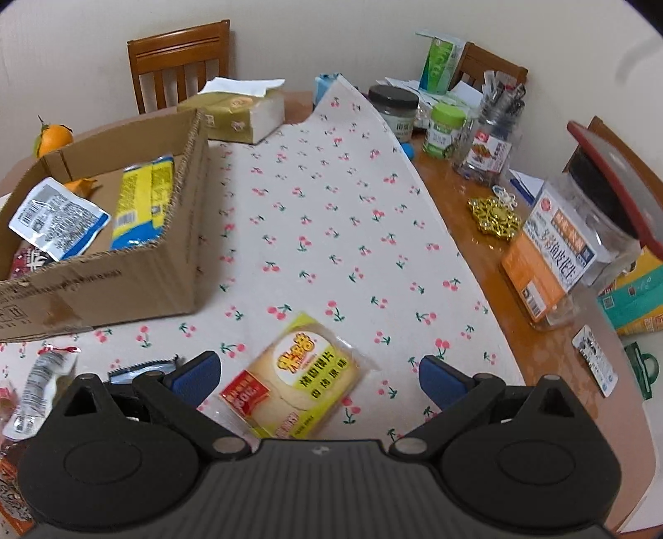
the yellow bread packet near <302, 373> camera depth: 18.5 cm.
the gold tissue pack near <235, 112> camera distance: 34.5 cm.
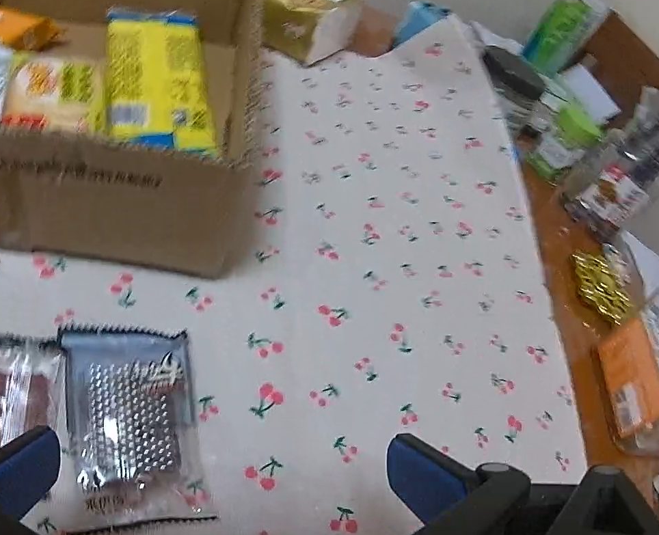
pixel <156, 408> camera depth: 19.0 cm.
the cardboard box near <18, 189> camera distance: 19.0 cm.
